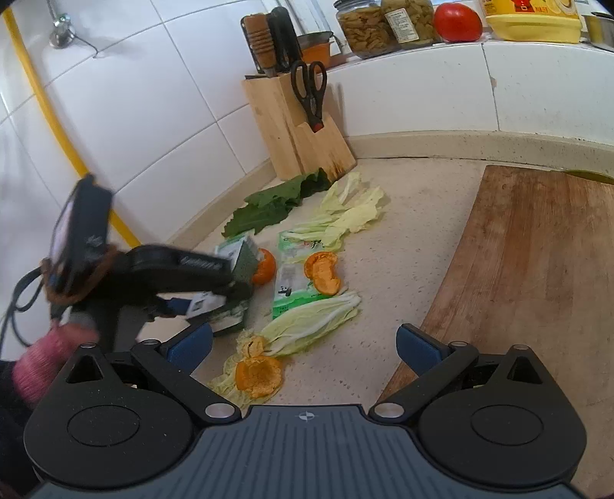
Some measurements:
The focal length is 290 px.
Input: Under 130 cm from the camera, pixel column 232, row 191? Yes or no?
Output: Yes.
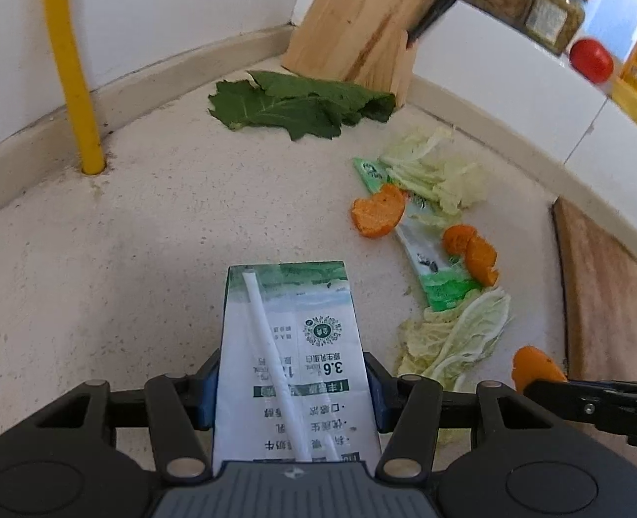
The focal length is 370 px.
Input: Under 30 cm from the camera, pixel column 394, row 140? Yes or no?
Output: No.
